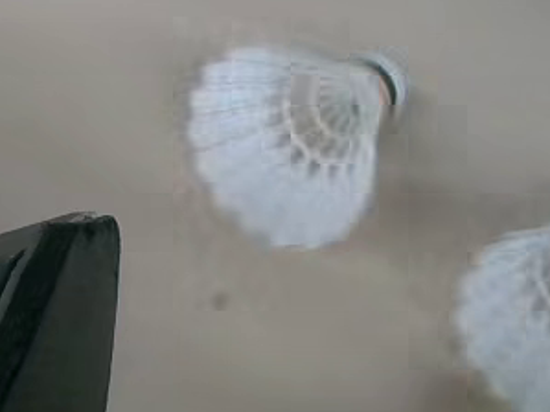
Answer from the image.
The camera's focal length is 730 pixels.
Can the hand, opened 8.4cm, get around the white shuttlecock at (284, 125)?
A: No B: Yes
B
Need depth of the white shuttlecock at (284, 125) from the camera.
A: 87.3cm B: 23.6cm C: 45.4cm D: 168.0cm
B
